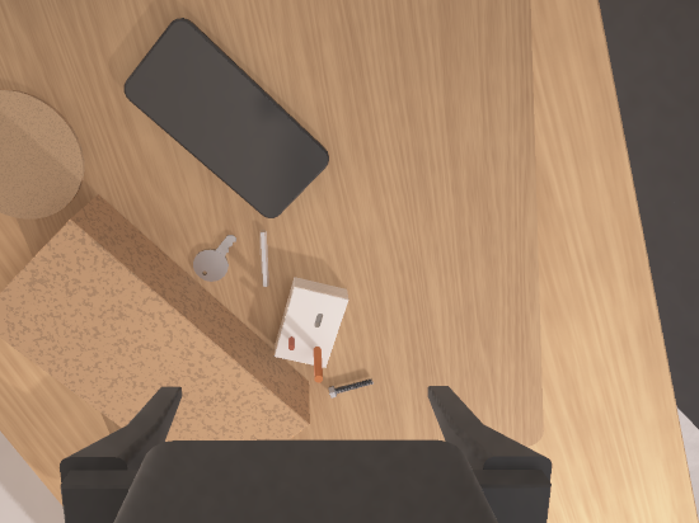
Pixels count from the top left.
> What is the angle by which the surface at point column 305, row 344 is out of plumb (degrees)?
90 deg
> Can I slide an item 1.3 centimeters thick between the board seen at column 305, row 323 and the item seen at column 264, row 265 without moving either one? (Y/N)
Y
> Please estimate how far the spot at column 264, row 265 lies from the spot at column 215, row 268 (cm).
4.0 centimeters
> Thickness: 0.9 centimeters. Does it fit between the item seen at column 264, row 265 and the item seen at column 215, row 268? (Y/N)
Y
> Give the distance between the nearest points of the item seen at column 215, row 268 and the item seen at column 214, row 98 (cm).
2.9 centimeters
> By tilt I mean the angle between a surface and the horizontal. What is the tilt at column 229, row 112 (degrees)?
0 deg
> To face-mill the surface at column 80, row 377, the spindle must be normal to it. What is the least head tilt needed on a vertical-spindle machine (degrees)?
0 deg
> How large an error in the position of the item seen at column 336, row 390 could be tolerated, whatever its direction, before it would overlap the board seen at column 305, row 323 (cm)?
3.0 centimeters
